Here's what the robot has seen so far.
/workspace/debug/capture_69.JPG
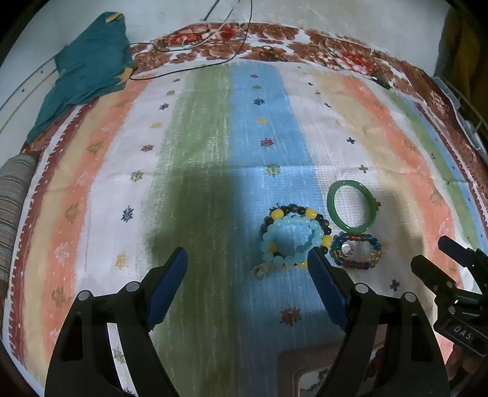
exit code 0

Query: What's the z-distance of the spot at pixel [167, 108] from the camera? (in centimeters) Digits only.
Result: 31.7
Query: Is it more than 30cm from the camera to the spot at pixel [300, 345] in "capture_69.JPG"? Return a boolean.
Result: false
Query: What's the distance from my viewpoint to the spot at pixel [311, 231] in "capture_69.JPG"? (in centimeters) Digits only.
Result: 20.1
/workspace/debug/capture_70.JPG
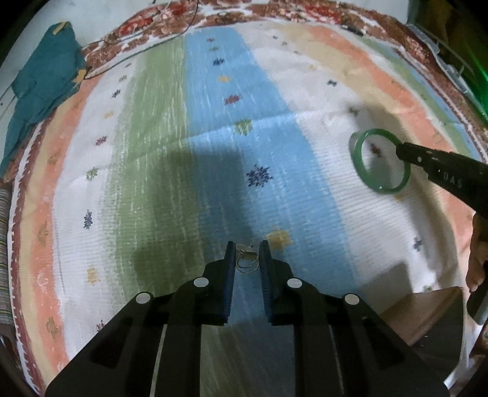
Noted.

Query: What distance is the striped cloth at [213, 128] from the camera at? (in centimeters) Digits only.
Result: 18.9
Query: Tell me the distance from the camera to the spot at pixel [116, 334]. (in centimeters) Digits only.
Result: 4.1
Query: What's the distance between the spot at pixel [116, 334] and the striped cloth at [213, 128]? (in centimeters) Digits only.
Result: 19.2
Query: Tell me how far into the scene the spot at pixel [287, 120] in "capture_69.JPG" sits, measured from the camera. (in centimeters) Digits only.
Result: 29.7
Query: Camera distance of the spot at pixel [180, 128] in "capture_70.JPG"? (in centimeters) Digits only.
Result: 19.3
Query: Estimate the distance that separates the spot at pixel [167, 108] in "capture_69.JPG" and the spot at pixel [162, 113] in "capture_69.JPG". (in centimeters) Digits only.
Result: 1.7
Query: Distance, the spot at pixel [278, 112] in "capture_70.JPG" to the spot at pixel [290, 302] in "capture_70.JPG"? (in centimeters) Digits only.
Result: 18.8
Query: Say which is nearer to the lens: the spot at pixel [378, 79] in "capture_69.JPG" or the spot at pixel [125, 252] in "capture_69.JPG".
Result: spot at pixel [125, 252] in "capture_69.JPG"
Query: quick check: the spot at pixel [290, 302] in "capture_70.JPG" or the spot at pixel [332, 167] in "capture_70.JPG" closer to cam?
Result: spot at pixel [290, 302] in "capture_70.JPG"
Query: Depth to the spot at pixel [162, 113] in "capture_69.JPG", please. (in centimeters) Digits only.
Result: 30.9
